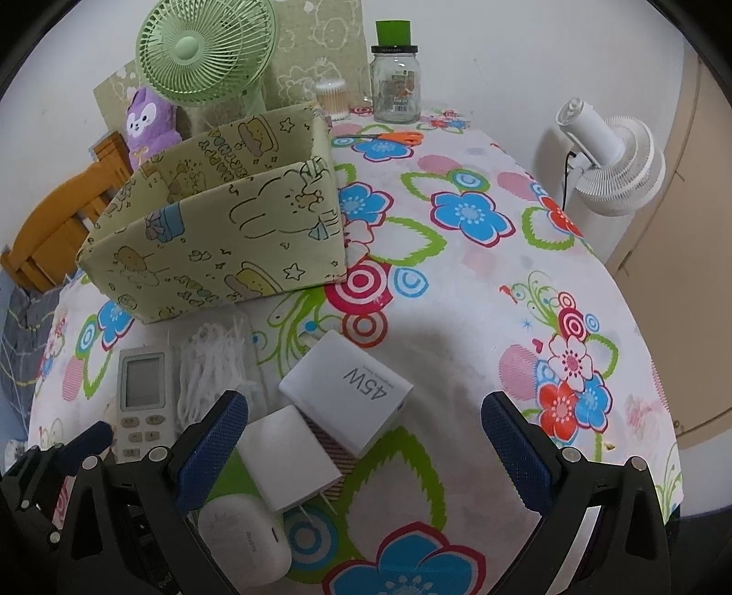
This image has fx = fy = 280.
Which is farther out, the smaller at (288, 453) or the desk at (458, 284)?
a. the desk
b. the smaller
a
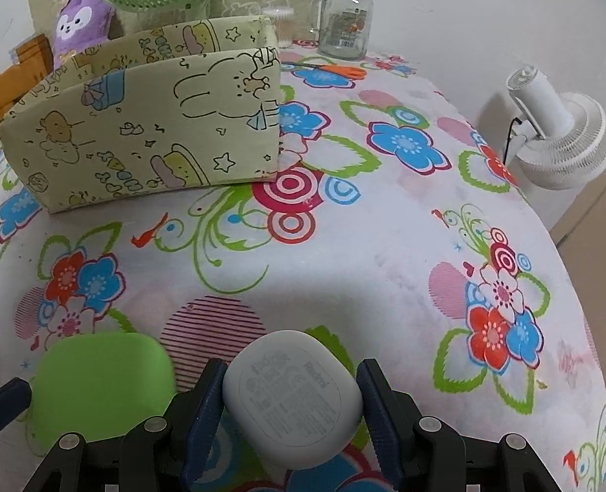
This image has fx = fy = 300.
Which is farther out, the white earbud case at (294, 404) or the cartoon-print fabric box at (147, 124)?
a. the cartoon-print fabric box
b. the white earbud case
a
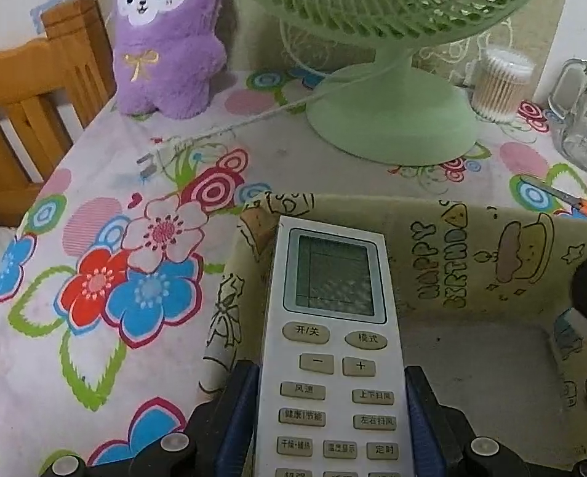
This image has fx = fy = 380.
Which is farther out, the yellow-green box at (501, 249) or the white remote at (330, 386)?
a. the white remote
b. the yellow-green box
b
